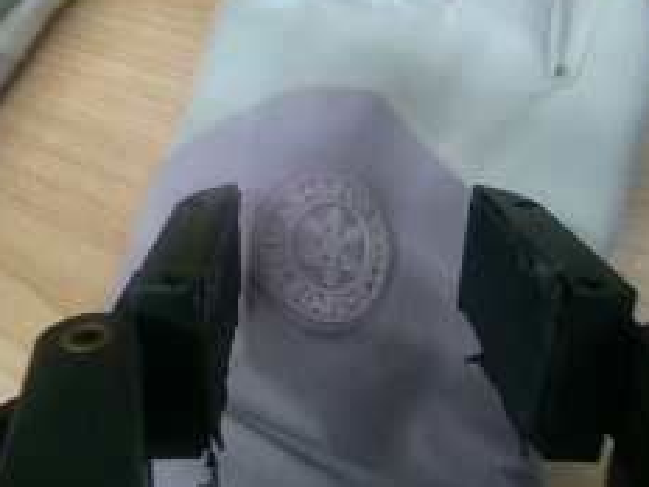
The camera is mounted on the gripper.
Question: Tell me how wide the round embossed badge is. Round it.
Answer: around 2 centimeters

